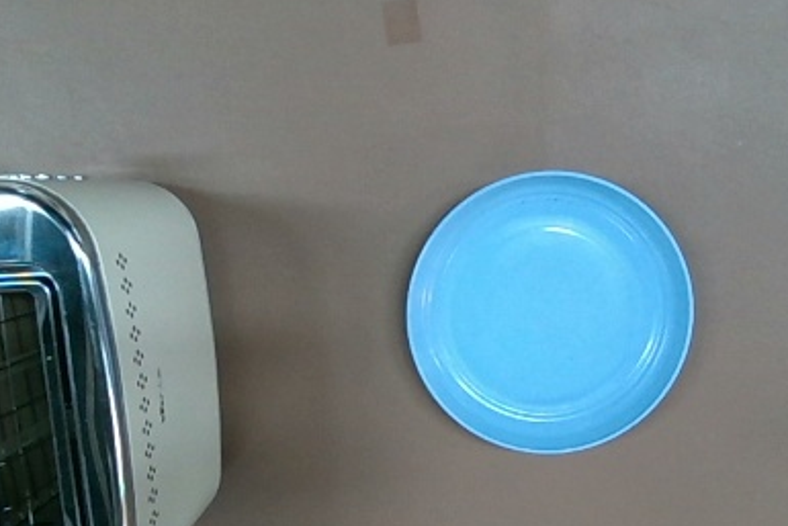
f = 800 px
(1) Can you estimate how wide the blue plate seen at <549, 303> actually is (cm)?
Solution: That'd be about 20 cm.
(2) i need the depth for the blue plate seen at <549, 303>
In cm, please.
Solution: Depth: 57 cm.
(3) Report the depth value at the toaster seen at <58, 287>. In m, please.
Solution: The camera is 0.39 m from the toaster seen at <58, 287>.
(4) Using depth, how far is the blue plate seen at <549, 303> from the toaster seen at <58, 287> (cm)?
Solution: Roughly 32 cm.
